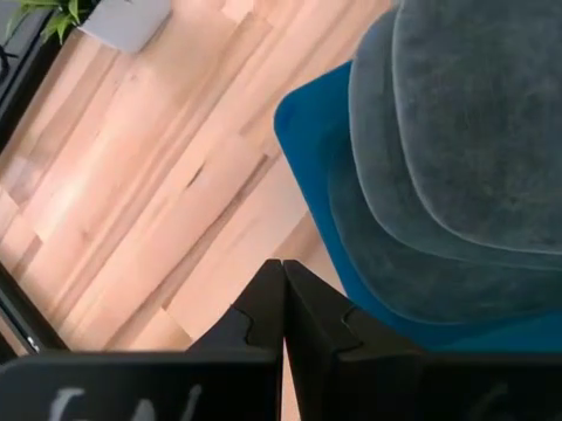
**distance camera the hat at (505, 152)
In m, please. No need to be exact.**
I'd estimate 0.17 m.

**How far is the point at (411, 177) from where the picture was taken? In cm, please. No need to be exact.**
Somewhere near 18 cm.

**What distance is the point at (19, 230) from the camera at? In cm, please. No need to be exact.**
Maybe 37 cm.

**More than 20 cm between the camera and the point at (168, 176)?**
yes

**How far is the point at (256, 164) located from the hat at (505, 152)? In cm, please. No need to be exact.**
Approximately 17 cm.

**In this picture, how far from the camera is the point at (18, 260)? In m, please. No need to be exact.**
0.36 m, roughly.

